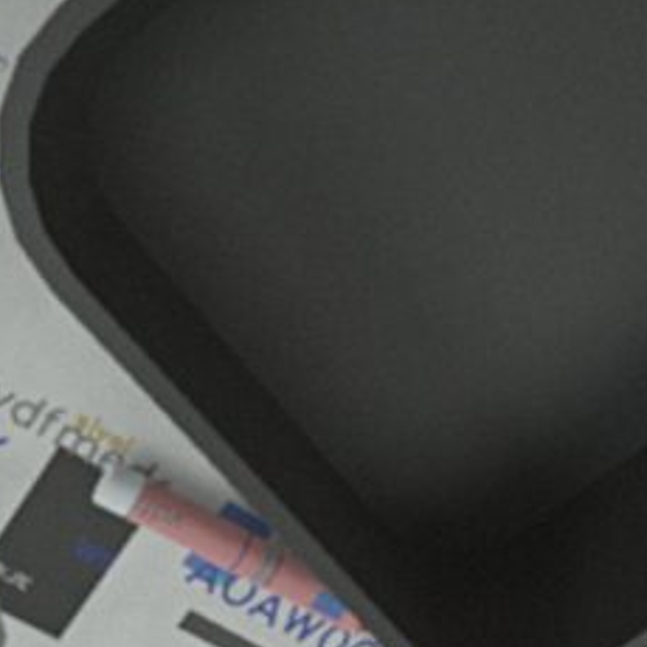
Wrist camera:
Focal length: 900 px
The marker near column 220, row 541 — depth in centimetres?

24.2 centimetres

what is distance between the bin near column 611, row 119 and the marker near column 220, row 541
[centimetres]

14.9 centimetres

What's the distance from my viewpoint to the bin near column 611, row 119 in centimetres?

22.8 centimetres

